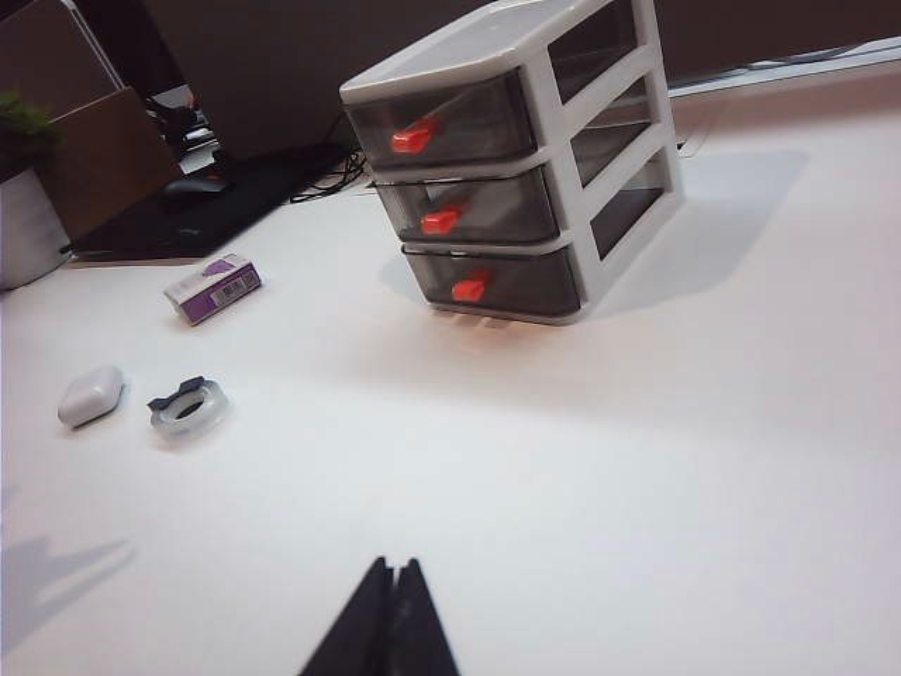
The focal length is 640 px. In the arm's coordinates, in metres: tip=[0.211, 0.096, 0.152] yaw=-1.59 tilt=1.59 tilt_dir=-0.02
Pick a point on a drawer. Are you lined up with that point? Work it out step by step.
Drawer: at (504, 209)
Spot straight below the gripper: below the picture
Error right in the picture: about 0.016 m
Error up in the picture: about 0.282 m
Picture right, in the arm's axes = (cos(yaw), sin(yaw)) = (cos(-1.59), sin(-1.59)) = (-0.019, -1.000)
Picture up, in the arm's axes = (-sin(yaw), cos(yaw)) = (1.000, -0.019)
Move = error right * picture right + error up * picture up = 0.016 * (-0.019, -1.000) + 0.282 * (1.000, -0.019) = (0.282, -0.021) m
Target = tip + move = (0.211, 0.096) + (0.282, -0.021) = (0.493, 0.075) m
Distance to move = sqrt(0.282^2 + (-0.021)^2) = 0.283 m
Lined up (within 0.02 m)? 0.283 >= 0.02, so no
